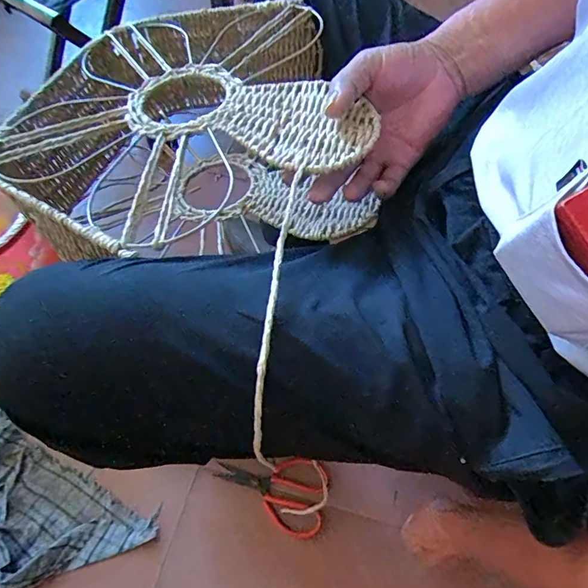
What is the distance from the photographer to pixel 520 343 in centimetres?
28.9

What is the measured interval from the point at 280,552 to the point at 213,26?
717 millimetres

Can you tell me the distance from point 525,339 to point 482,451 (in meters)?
0.08

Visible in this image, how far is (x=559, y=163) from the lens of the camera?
0.22 metres

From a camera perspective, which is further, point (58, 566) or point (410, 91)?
point (58, 566)

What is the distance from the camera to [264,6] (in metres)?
0.48

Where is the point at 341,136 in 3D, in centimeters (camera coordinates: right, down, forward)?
(4.0, -13.3, 36.2)

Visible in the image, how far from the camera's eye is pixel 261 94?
0.40m

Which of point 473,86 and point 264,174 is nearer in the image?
point 473,86

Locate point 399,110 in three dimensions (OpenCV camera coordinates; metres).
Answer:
(0.095, -0.166, 0.388)

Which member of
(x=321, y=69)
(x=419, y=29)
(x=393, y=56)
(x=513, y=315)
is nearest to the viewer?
(x=513, y=315)

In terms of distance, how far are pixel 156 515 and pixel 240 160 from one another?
1.672 feet

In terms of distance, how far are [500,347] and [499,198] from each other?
10.0 centimetres

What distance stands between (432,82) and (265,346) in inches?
11.39

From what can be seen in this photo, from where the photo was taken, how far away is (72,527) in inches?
23.75

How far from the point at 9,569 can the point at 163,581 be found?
19.8 cm

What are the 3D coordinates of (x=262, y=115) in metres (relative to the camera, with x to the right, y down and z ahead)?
(-0.028, -0.157, 0.378)

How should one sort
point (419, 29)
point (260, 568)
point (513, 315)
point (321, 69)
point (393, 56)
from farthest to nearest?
point (260, 568), point (321, 69), point (419, 29), point (393, 56), point (513, 315)

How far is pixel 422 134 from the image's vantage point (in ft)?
1.32

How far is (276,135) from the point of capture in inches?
14.39

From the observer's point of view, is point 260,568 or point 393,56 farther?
point 260,568

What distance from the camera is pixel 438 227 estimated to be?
345 millimetres

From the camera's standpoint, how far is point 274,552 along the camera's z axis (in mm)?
642
